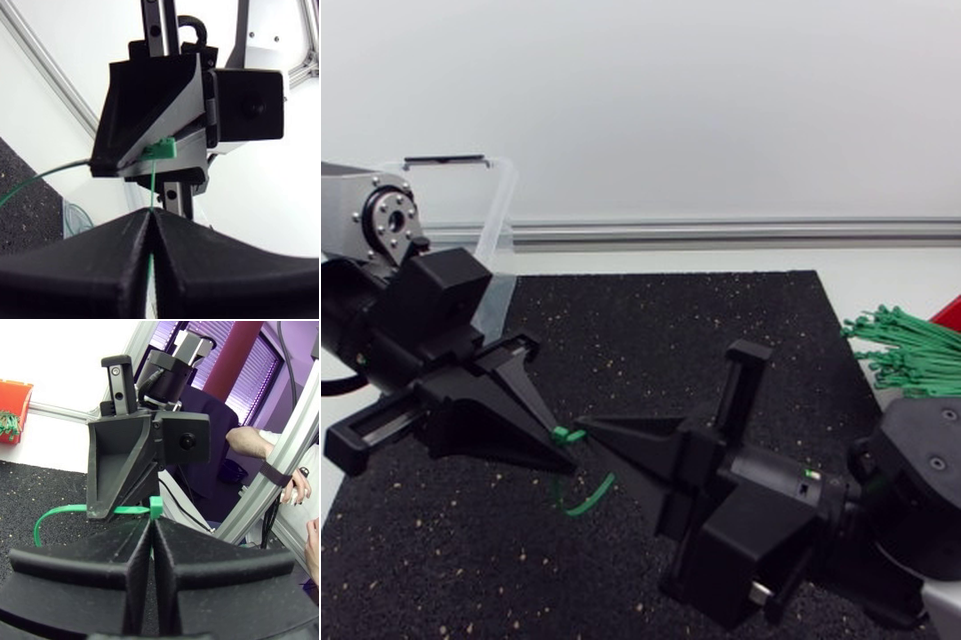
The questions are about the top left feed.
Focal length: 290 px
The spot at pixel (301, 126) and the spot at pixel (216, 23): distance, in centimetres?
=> 38.6 cm
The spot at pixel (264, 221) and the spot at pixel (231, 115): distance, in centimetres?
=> 54.1 cm
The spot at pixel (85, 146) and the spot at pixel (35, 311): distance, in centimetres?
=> 72.1 cm
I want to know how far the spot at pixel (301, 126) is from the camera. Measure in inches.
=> 31.3 in
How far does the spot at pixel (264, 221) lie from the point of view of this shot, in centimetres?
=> 67.1 cm
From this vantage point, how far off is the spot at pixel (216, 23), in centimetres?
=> 73.6 cm
